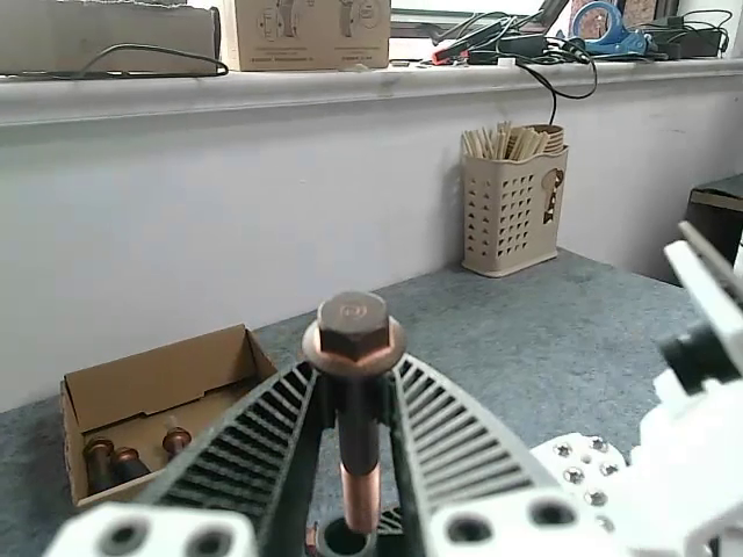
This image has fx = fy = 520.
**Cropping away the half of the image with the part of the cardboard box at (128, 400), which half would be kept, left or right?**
right

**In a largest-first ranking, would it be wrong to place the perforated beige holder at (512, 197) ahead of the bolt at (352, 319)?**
no

